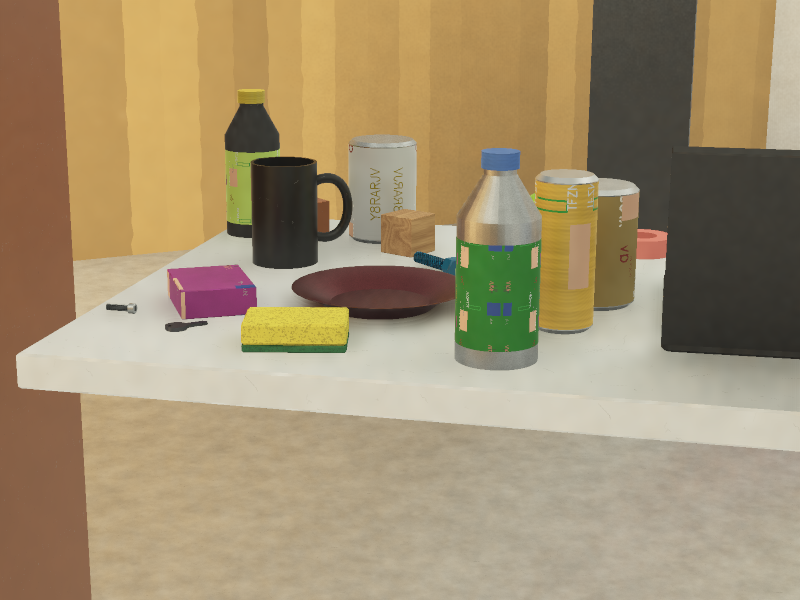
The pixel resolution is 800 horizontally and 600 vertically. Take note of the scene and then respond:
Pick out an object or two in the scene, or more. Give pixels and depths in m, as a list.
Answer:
- can [567,249]: 1.182 m

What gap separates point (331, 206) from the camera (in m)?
5.236

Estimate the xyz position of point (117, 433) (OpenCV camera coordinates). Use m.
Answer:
(-0.639, 0.302, 3.211)

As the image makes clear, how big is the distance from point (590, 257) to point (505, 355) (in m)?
0.143

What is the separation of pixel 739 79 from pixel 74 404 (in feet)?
15.256

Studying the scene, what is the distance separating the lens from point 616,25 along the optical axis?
395.7 centimetres

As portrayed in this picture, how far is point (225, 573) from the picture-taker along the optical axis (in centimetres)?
252.1

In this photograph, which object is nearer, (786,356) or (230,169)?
(786,356)

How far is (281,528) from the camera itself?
8.892ft

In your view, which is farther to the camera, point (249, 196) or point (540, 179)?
point (249, 196)

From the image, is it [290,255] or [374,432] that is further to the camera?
[374,432]

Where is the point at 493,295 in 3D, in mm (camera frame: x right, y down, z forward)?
(72, -3, 1091)

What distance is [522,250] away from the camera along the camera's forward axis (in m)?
1.086

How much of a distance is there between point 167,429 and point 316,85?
2156mm

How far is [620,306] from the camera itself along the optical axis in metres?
1.280

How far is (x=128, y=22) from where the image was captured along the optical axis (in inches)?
186.78

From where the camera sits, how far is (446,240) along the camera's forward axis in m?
1.562

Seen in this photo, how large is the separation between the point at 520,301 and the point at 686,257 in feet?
0.426
